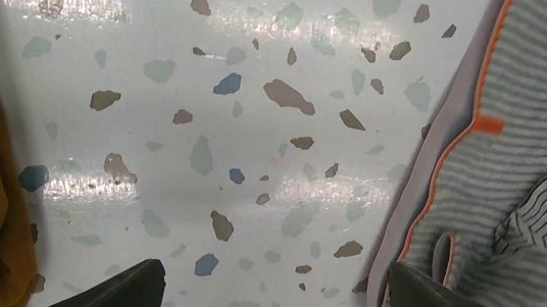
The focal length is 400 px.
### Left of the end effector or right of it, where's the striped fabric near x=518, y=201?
right

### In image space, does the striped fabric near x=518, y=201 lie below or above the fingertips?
above

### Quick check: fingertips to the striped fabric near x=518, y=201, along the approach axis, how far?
10.1 centimeters

